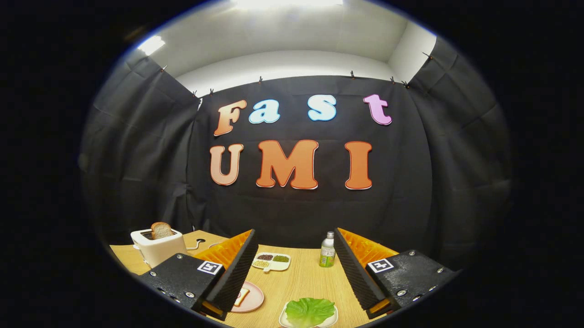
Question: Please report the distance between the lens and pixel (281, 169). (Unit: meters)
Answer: 0.887 meters

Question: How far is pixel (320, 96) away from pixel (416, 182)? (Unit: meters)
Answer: 0.952 meters

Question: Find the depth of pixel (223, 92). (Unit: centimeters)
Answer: 113.5 centimeters

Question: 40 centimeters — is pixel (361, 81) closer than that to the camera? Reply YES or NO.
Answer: NO

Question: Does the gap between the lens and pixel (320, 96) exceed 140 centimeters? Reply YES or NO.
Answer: NO

